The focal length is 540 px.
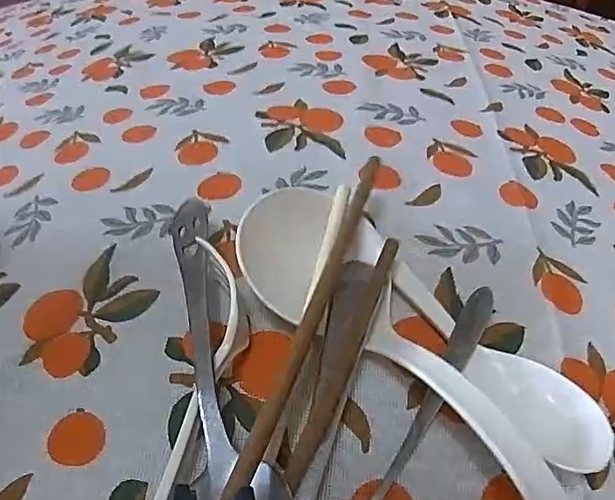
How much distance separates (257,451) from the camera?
0.452 ft

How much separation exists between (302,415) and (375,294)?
5.0 centimetres

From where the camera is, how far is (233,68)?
1.166 ft

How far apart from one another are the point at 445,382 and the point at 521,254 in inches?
3.57

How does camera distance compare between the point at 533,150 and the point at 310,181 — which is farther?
the point at 533,150

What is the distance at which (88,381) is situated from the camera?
0.173m

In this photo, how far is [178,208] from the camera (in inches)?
9.51

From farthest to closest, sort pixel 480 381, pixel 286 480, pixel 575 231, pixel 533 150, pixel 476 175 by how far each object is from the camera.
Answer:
pixel 533 150
pixel 476 175
pixel 575 231
pixel 480 381
pixel 286 480

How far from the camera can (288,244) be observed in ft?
0.646

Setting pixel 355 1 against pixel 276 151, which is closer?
pixel 276 151

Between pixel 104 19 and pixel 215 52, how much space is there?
17.8 centimetres

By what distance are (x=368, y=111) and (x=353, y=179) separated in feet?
0.233

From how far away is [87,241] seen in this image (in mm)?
227

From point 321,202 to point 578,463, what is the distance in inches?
5.05

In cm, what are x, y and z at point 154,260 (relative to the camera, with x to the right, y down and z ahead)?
(-6.3, 0.4, 21.7)

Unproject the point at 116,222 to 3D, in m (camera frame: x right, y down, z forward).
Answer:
(-0.087, -0.015, 0.236)

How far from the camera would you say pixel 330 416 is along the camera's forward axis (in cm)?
15.7

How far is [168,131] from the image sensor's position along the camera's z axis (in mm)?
295

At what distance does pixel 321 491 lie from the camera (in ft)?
0.480

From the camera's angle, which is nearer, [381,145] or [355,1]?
[381,145]

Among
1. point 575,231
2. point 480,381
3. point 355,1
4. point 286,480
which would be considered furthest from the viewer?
point 355,1

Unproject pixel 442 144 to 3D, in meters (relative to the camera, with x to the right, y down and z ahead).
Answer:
(0.074, -0.059, 0.284)
